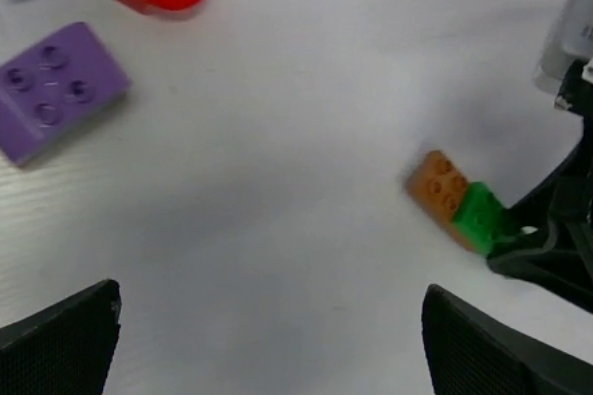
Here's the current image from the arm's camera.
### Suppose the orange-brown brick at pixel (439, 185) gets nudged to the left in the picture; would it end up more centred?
Yes.

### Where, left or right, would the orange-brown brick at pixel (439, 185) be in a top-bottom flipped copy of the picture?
Right.

